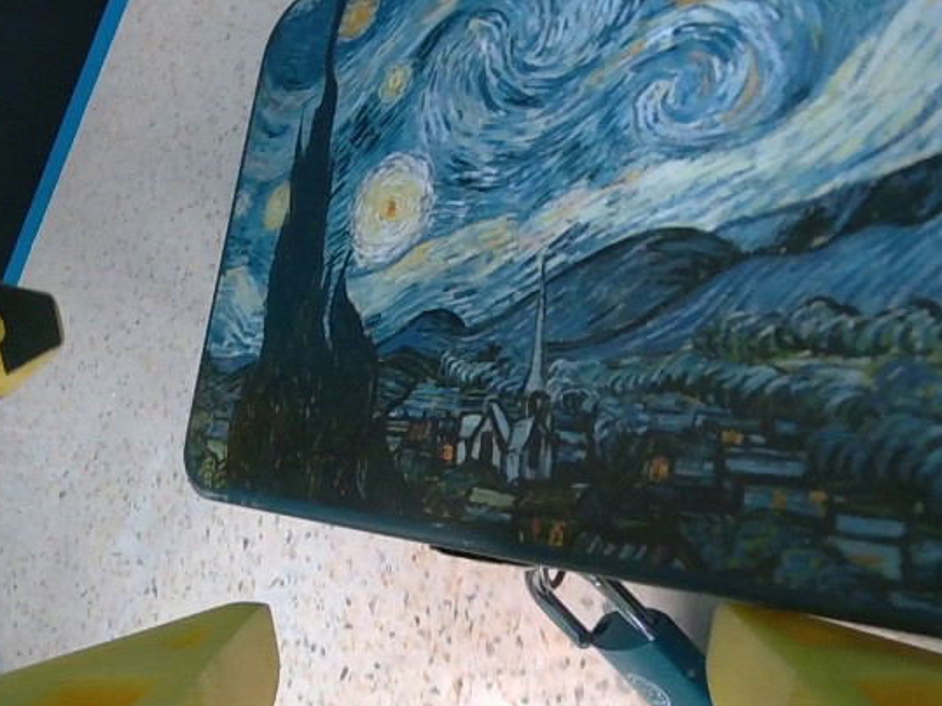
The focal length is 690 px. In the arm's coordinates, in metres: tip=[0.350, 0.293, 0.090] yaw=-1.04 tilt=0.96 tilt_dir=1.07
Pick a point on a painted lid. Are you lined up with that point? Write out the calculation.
Painted lid: at (654, 219)
Going straight down, the gripper lands at: (632, 628)
Offset right in the image ≈ 0.028 m
Offset up in the image ≈ 0.055 m
Image right, in the arm's axes = (cos(yaw), sin(yaw)) = (cos(-1.04), sin(-1.04)) = (0.506, -0.862)
Image up, in the arm's axes = (-sin(yaw), cos(yaw)) = (0.862, 0.506)
Move = offset right × image right + offset up × image up = 0.028 × (0.506, -0.862) + 0.055 × (0.862, 0.506) = (0.062, 0.004) m
Target = tip + move = (0.350, 0.293) + (0.062, 0.004) = (0.412, 0.297) m
Distance to move = √(0.062² + 0.004²) = 0.062 m
Lined up (within 0.02 m)? 0.062 ≥ 0.02, so no
